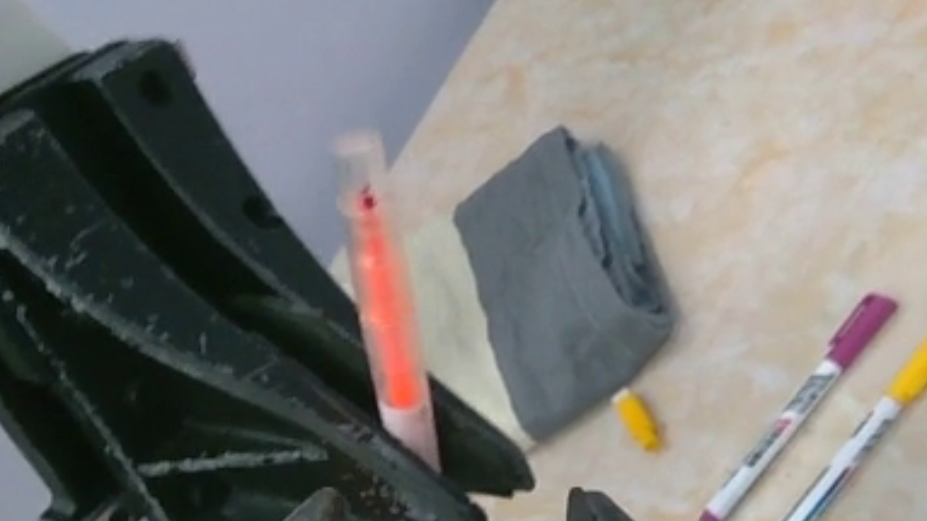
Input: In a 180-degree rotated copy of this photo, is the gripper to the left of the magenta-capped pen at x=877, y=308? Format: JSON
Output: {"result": "no"}
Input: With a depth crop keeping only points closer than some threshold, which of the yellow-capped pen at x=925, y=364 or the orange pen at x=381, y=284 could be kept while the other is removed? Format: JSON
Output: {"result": "the orange pen"}
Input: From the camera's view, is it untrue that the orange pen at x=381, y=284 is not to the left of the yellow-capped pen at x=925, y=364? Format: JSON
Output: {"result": "yes"}
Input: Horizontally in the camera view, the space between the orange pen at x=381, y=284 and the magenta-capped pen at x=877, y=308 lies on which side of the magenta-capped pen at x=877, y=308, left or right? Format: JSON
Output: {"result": "left"}
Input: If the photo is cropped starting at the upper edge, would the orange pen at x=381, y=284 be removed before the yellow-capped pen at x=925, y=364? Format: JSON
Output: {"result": "yes"}
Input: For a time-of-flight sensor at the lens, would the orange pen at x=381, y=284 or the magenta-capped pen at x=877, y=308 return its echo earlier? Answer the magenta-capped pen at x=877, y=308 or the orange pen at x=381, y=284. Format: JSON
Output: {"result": "the orange pen"}
